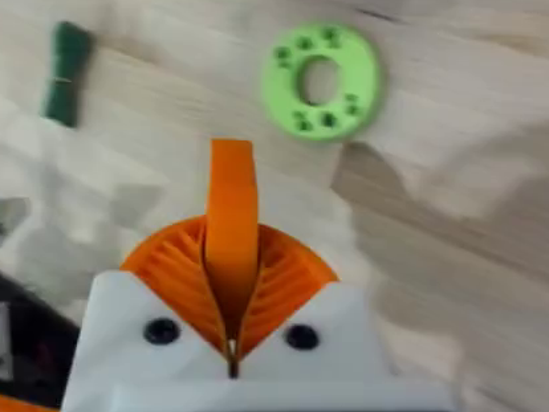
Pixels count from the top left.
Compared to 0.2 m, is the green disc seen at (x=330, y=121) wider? no
